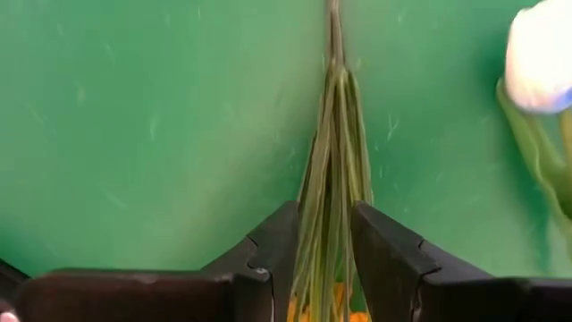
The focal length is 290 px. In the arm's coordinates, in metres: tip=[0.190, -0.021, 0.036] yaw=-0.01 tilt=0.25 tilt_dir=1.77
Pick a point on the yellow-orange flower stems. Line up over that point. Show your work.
Yellow-orange flower stems: at (332, 179)
Where the gripper would land: (313, 195)
Offset right in the image ~ 0.010 m
Offset up in the image ~ 0.008 m
Image right, in the arm's axes = (cos(yaw), sin(yaw)) = (cos(-0.01), sin(-0.01)) = (1.000, -0.010)
Image up, in the arm's axes = (-sin(yaw), cos(yaw)) = (0.010, 1.000)
Move = offset right * image right + offset up * image up = 0.010 * (1.000, -0.010) + 0.008 * (0.010, 1.000) = (0.010, 0.008) m
Goal = tip + move = (0.190, -0.021) + (0.010, 0.008) = (0.200, -0.013) m
Length of the move = sqrt(0.010**2 + 0.008**2) = 0.013 m
Lined up before moving (within 0.02 m)? 0.013 < 0.02, so yes
